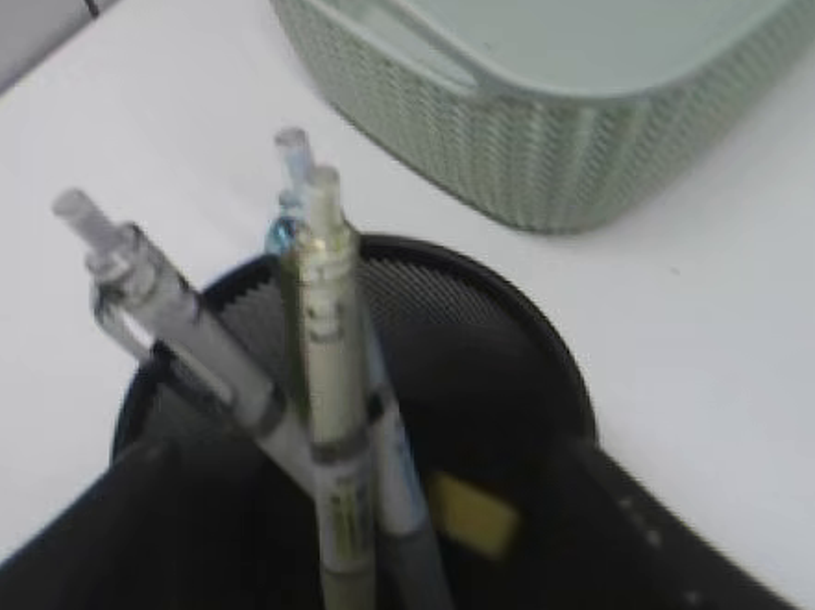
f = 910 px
Sideways and up-down adjustment to point the claw at the green basket @ (544, 45), in mm? A rough figure will do.
Answer: 69 to the right; 30 up
Along the approach vector, what's the offset from the TCP to the green basket @ (544, 45), in mm? A rough figure will do. Digits only.
Answer: 236
